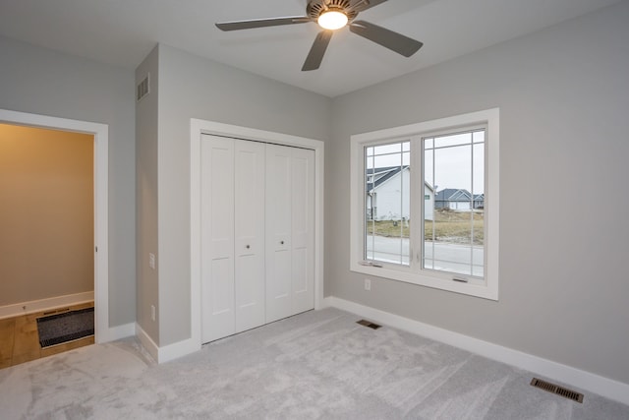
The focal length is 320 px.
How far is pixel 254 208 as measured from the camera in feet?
11.4

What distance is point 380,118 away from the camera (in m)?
3.66

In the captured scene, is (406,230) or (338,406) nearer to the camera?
(338,406)

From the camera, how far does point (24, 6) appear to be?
2.24 meters

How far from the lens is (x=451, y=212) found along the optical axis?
3191 millimetres

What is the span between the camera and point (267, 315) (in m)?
3.63

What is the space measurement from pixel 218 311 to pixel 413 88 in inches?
121

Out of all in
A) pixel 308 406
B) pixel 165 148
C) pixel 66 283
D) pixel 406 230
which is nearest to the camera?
pixel 308 406

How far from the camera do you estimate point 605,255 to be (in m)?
2.28

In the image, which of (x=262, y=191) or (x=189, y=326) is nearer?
(x=189, y=326)

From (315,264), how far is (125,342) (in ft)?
7.30

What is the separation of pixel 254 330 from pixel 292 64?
2.81 meters

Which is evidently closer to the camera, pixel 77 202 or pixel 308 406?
pixel 308 406

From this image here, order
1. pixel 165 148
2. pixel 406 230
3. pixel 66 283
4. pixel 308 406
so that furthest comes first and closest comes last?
pixel 66 283
pixel 406 230
pixel 165 148
pixel 308 406

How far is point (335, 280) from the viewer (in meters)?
4.23

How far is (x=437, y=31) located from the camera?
2.58m

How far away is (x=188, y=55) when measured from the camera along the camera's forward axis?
293 centimetres

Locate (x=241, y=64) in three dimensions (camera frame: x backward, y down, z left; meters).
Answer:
(-3.19, -1.46, 0.73)

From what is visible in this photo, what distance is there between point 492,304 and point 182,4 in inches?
136

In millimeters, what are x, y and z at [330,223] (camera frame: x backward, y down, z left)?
(-4250, 184, -217)

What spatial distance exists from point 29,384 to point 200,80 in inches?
112

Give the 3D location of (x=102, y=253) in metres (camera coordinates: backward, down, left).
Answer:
(-3.20, 0.44, 2.13)

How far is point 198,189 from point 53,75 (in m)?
1.65
